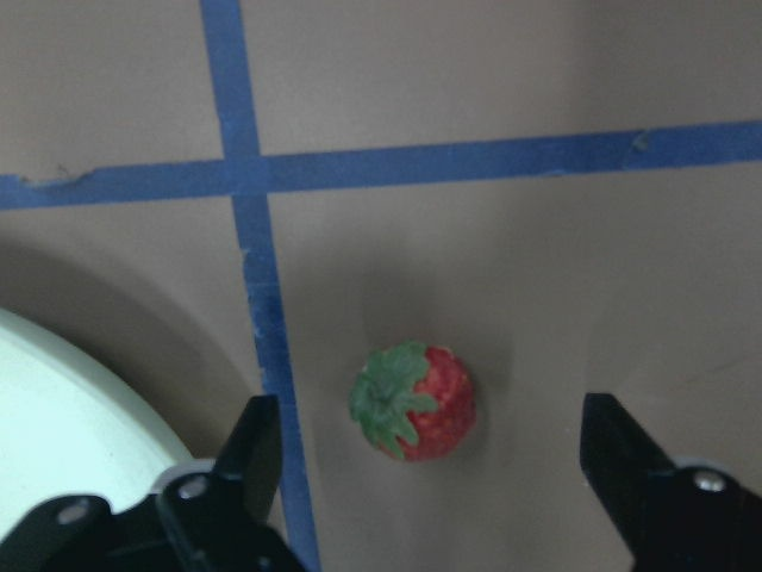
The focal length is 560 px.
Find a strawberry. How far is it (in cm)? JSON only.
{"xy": [411, 398], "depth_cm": 13.5}
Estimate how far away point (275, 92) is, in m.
0.14
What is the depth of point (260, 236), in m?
0.15
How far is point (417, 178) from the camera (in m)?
0.14
